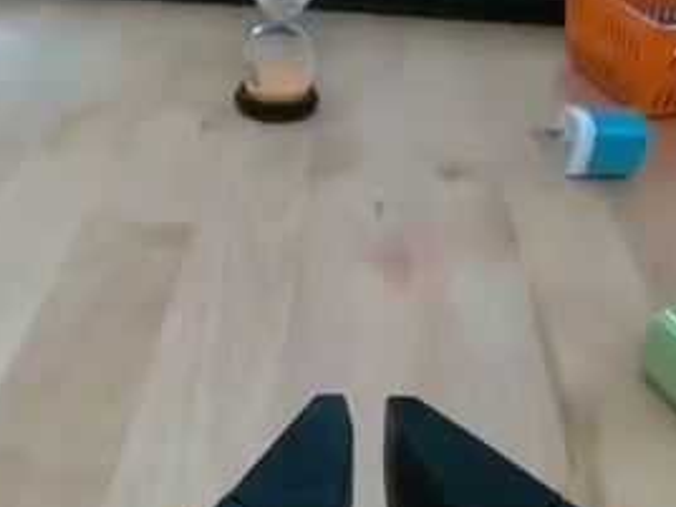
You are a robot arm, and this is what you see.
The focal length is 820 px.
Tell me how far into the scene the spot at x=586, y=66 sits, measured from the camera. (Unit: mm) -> 506mm
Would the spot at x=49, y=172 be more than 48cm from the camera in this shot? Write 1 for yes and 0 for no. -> 0
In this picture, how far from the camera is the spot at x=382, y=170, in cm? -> 40.2cm
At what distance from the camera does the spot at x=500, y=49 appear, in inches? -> 21.4in
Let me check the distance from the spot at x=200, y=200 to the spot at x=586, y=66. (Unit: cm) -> 26.7cm
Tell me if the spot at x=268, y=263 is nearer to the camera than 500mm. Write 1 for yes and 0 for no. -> 1
